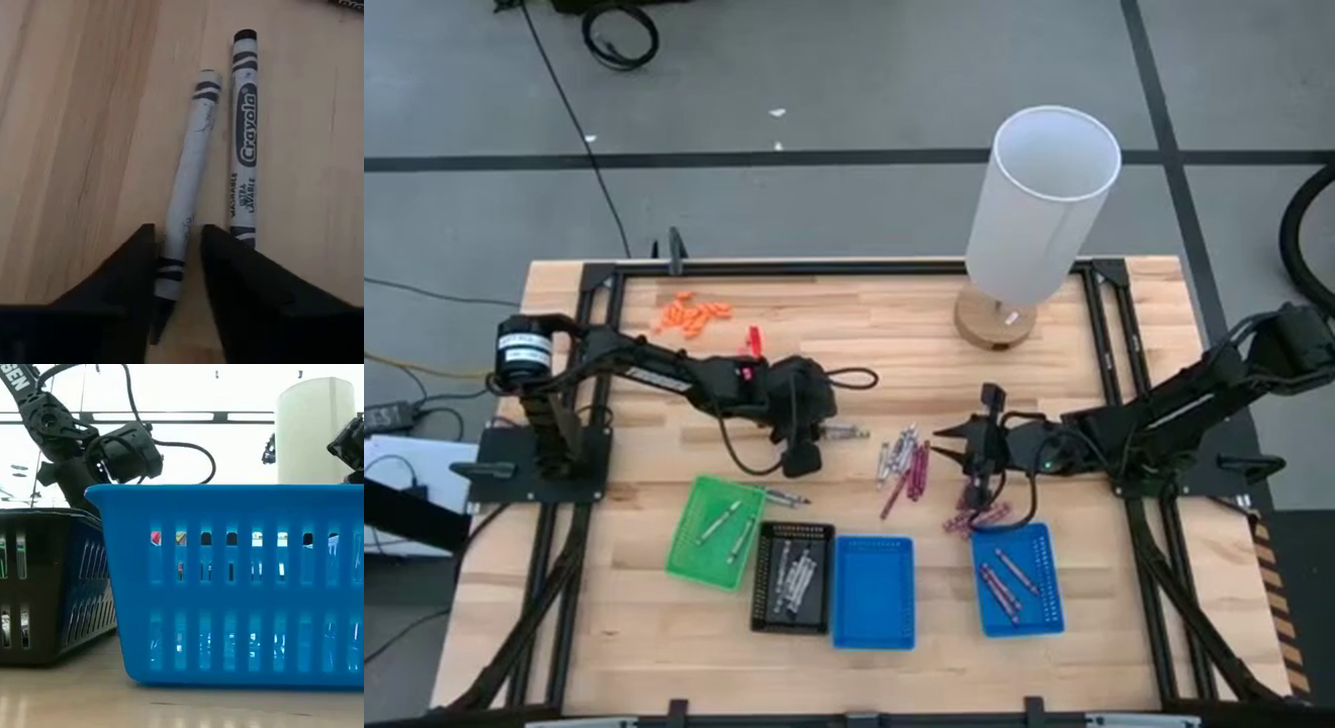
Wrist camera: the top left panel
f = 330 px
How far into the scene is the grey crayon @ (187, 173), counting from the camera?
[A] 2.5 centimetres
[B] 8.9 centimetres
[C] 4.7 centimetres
B
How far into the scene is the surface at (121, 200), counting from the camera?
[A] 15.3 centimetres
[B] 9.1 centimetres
B
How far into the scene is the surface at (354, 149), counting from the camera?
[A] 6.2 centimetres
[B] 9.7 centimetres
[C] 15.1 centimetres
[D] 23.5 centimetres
B
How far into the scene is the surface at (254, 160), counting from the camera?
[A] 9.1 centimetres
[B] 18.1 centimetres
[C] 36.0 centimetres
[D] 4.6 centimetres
A
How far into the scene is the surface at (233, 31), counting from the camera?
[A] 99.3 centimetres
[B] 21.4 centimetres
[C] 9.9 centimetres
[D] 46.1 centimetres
C
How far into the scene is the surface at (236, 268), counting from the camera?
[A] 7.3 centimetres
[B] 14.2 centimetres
A
